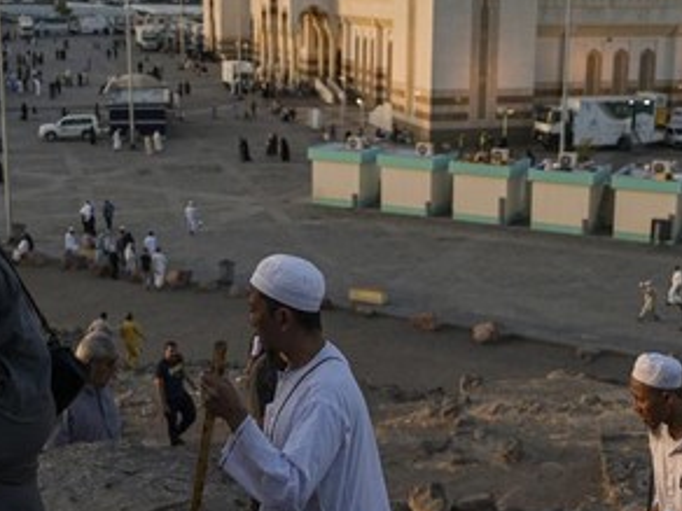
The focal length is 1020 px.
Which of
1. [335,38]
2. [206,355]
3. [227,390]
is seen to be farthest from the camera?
[335,38]

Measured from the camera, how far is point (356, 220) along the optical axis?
2308 centimetres

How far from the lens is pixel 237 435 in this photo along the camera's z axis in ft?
9.35

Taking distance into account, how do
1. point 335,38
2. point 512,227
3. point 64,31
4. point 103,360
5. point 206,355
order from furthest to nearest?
point 64,31 > point 335,38 > point 512,227 > point 206,355 > point 103,360

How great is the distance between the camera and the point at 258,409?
3736 mm

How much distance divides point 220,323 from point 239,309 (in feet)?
2.30

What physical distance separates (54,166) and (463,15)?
13.2m

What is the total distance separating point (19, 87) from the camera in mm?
45180

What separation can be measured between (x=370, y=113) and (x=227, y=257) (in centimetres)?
1842

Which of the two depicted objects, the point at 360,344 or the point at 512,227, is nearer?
the point at 360,344

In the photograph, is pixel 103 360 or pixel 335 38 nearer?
pixel 103 360

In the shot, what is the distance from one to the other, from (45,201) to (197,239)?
527cm

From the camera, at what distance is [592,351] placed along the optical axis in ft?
49.0

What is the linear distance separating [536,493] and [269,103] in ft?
113

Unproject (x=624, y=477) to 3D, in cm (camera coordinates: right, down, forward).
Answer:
(257, 201, 939)

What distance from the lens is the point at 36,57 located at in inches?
2229

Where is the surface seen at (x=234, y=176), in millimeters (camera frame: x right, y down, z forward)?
(-2899, -2171, 27787)

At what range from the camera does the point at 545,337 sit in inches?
618

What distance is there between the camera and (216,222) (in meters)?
22.6

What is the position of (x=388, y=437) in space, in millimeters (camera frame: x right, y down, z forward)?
(501, 1907, 10820)

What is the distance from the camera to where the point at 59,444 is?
6828 mm

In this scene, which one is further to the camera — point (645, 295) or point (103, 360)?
point (645, 295)

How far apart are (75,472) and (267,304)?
3469 millimetres
